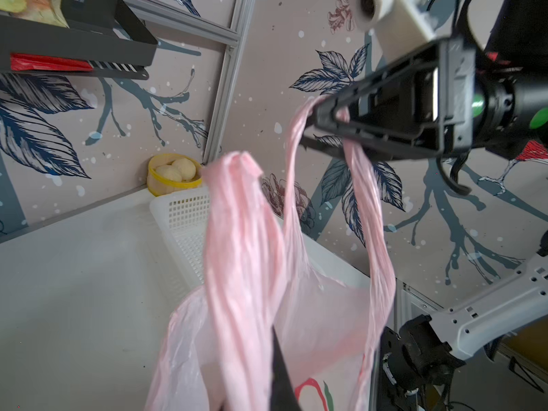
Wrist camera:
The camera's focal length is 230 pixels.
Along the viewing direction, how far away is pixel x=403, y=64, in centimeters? 15.5 centimetres
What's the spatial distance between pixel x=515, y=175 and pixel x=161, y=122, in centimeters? 91.8 centimetres
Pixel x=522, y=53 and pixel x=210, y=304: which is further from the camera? pixel x=522, y=53
